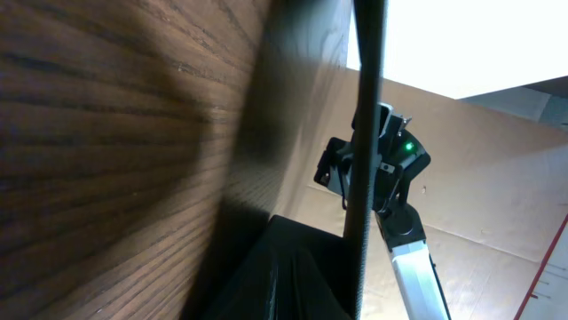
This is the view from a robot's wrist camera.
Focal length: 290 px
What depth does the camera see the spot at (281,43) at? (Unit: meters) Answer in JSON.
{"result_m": 0.149}
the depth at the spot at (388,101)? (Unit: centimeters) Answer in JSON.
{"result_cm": 94.9}
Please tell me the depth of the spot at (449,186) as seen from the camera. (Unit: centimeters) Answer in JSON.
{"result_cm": 93.4}
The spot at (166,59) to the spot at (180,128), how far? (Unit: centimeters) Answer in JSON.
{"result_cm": 2.1}
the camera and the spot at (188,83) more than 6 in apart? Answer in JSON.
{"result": false}
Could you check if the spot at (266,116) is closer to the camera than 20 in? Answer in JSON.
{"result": true}
